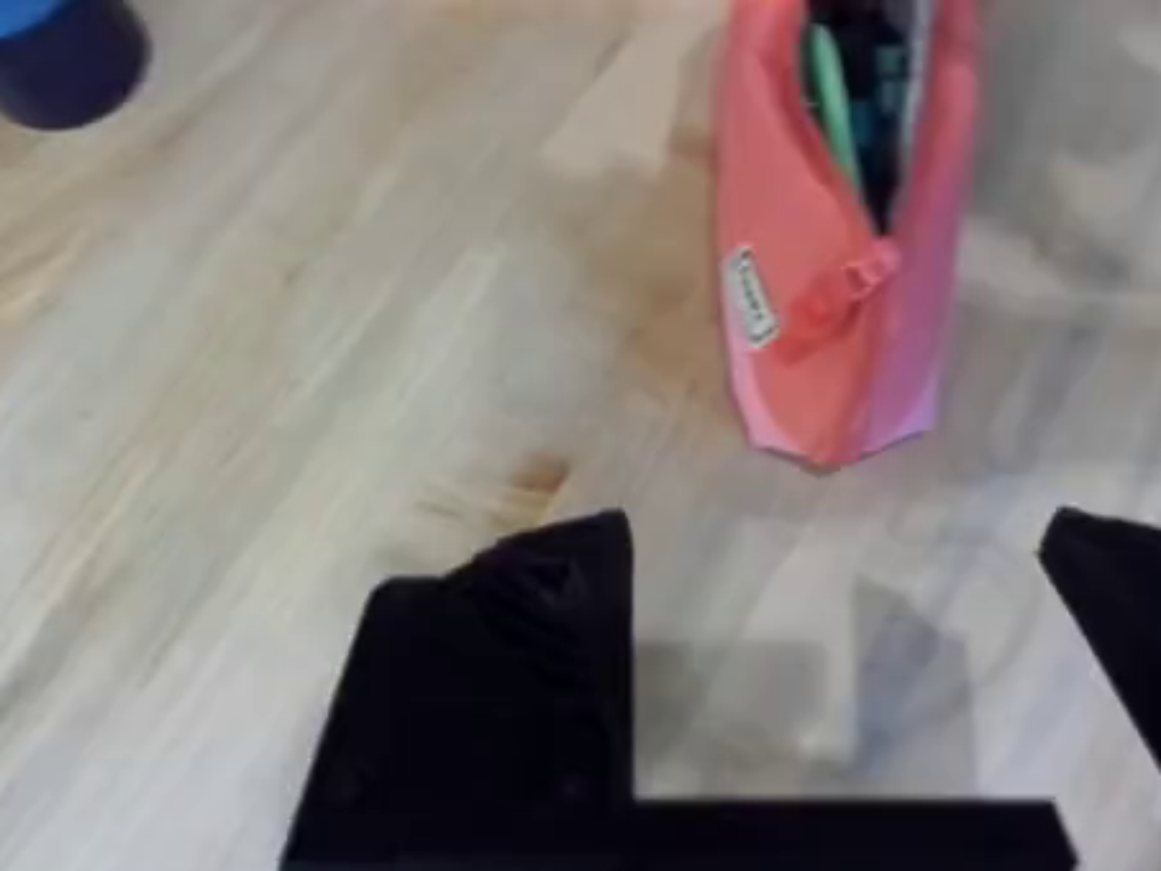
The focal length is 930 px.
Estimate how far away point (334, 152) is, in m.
0.41
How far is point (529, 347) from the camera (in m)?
0.39
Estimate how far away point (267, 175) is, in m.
0.41
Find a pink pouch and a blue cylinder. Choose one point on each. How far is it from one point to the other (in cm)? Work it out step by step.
Pink pouch: at (836, 293), depth ≈ 30.8 cm
Blue cylinder: at (52, 52), depth ≈ 37.4 cm
Offset in the image plane ≈ 31.9 cm
Depth offset = 37.4 - 30.8 = 6.6 cm
Total distance = √(offset in the image plane² + depth offset²) = √(31.9² + 6.6²) = 32.6 cm
